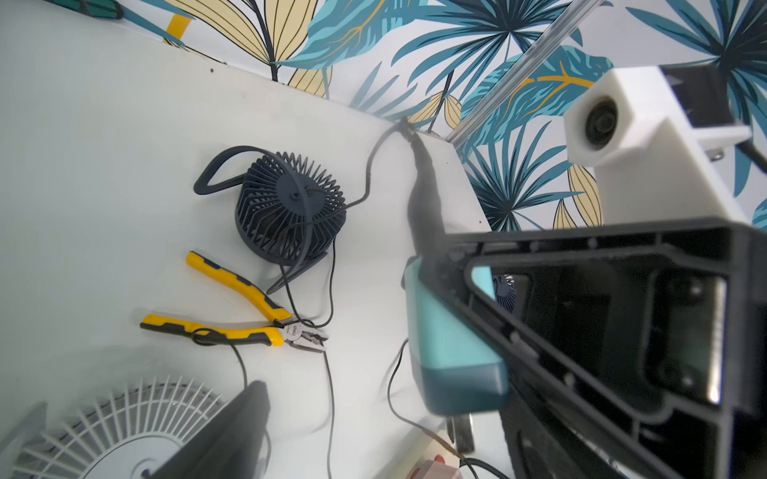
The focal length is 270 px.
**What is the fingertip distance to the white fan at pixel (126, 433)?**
19.1 cm

